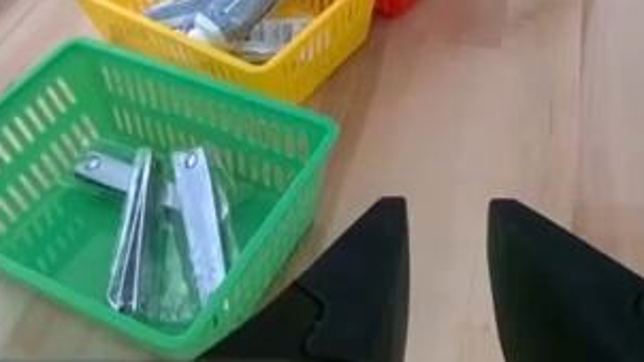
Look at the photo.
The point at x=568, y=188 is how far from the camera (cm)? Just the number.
32.6
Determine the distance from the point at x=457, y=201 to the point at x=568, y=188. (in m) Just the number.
0.054
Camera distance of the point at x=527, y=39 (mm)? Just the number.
396
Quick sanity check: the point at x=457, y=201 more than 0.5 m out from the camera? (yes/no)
No.
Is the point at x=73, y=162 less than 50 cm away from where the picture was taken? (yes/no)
Yes.
